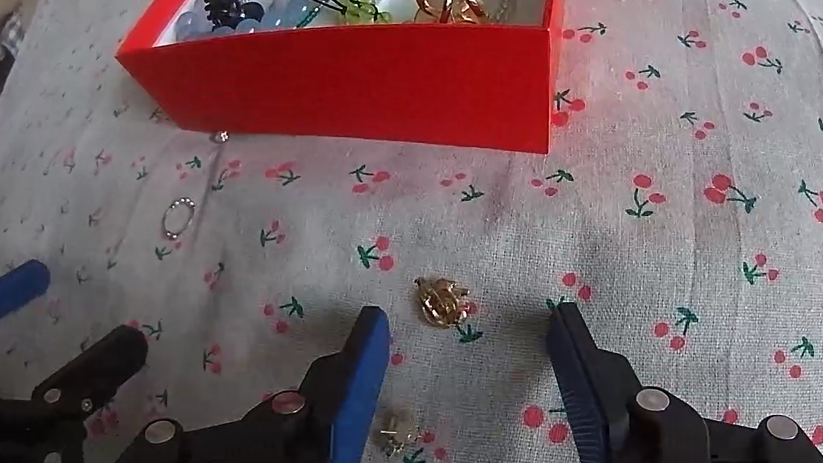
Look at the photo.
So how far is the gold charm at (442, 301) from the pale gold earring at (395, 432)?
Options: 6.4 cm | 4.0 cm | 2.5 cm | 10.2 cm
4.0 cm
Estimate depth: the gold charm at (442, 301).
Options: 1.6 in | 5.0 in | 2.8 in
5.0 in
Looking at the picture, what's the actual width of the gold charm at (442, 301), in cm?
1.4 cm
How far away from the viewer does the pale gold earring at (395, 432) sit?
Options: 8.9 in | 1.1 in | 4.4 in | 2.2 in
4.4 in
